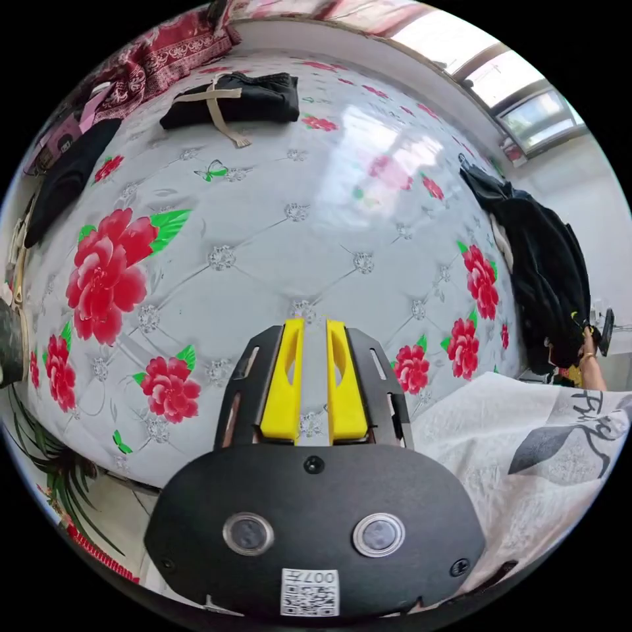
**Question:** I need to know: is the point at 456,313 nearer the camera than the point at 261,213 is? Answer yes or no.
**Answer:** no

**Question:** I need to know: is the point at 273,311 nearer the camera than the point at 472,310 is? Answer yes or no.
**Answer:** yes

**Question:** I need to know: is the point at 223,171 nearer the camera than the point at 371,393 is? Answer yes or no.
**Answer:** no

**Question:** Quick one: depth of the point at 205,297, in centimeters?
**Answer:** around 16.8 centimetres

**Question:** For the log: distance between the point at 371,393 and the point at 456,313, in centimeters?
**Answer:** around 30.7 centimetres

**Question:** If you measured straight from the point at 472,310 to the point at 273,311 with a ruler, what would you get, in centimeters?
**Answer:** around 37.4 centimetres

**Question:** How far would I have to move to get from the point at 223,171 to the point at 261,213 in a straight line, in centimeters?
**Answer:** around 9.8 centimetres

